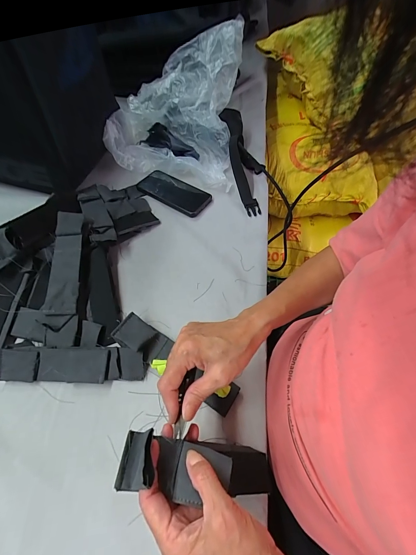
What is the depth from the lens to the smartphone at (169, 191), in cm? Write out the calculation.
Edge pixels: (144, 178), (205, 208)
Actual span across the view ≈ 15.3 cm
Span in the image = √((205 − 144)² + (208 − 178)²) = 68 px
Focal length ≈ 260 px
Distance = focal length × actual span / span in the image = 260 × 15.3 / 68 = 58.5 cm
